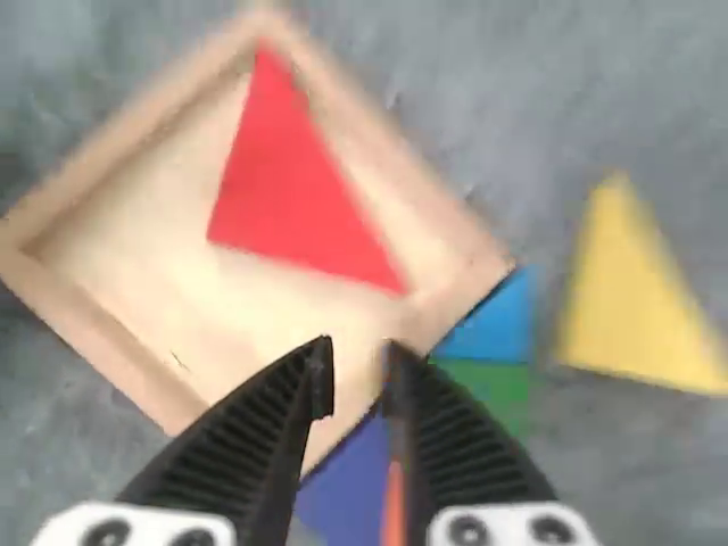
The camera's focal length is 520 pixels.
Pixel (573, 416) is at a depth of 19.3 cm.
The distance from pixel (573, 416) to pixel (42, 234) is 19.2 cm.
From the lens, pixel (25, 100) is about 16.2 cm away.
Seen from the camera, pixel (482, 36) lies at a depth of 18.1 cm.
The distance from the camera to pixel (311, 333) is 17.1 cm.
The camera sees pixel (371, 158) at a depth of 16.9 cm.
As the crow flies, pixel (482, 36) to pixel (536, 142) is 4.1 cm.
